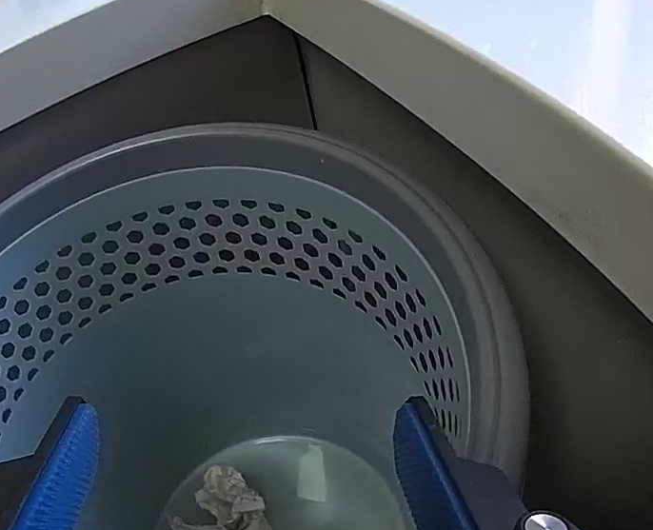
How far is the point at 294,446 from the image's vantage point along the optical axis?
40.5cm

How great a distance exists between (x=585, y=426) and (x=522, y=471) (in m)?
0.06

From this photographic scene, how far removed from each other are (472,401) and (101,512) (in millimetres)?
282

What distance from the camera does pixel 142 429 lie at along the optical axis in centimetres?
36.8

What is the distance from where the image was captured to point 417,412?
0.11 metres

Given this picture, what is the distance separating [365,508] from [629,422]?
25.2cm

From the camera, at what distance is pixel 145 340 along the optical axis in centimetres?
33.8

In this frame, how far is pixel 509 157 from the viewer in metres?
0.16

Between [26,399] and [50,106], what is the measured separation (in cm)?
16.2

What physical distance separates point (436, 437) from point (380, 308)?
0.17 meters

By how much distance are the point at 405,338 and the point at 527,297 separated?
7.6 centimetres

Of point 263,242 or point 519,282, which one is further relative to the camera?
point 263,242

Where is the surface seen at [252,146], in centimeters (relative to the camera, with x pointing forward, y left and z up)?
(25.4, 3.2, 5.3)

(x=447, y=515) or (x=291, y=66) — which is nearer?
(x=447, y=515)

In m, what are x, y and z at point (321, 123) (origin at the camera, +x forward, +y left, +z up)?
(0.339, 0.002, 0.083)

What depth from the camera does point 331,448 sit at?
400 millimetres

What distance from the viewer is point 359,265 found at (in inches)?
10.47

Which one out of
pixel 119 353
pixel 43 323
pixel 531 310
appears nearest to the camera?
pixel 531 310

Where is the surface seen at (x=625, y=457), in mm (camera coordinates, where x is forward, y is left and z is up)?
(173, -103, -63)

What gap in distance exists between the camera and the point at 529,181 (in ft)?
0.51

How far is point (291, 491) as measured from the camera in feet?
1.27

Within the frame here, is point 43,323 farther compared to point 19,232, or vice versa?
point 43,323

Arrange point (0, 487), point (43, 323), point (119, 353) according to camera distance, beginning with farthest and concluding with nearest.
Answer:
point (119, 353)
point (43, 323)
point (0, 487)
